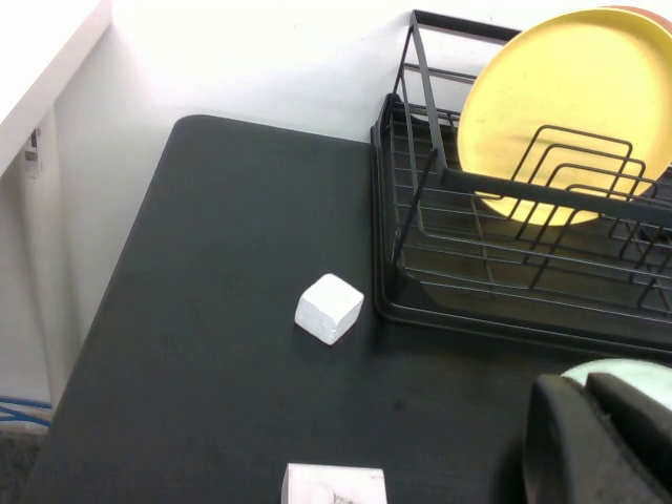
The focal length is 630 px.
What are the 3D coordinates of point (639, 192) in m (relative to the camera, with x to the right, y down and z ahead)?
(0.282, -0.062, 0.585)

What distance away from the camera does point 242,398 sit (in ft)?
1.348

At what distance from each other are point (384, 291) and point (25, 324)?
1.927 ft

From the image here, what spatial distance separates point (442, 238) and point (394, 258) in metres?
0.051

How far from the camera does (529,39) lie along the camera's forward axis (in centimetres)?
51.1

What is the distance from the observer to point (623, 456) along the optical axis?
8.3 centimetres

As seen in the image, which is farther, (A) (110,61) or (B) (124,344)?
(A) (110,61)

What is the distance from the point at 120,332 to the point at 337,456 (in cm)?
16.8

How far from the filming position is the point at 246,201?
1.887ft

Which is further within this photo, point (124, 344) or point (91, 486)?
point (124, 344)

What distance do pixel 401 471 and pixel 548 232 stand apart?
0.303 meters

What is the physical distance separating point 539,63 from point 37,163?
1.682ft

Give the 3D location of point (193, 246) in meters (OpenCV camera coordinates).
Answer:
(-0.112, -0.012, 0.513)

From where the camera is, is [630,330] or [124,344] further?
[630,330]

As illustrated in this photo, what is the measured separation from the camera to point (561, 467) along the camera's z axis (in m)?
0.089

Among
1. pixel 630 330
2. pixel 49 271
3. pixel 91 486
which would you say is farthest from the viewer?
pixel 49 271

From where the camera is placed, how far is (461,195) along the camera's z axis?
0.616 metres

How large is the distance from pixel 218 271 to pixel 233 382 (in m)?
0.109

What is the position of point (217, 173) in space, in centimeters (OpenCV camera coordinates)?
(-10.8, -8.2, 60.0)

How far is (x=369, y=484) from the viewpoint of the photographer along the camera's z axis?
35.2 centimetres

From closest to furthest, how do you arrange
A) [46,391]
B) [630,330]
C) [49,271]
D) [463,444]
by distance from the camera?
[463,444]
[630,330]
[49,271]
[46,391]

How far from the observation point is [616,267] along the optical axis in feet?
1.786

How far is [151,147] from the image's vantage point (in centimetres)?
71.2
